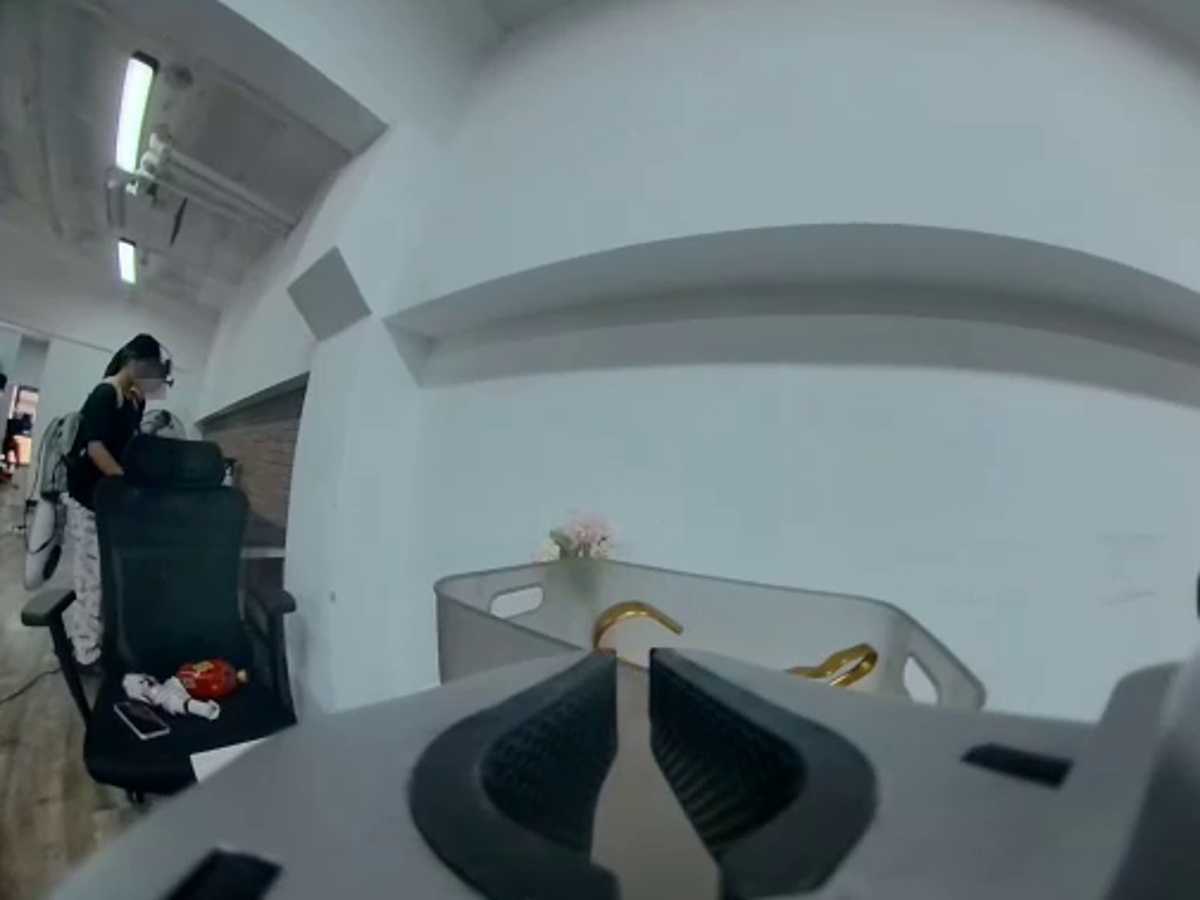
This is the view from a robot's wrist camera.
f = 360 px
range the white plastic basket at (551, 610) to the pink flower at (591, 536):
16.9 cm
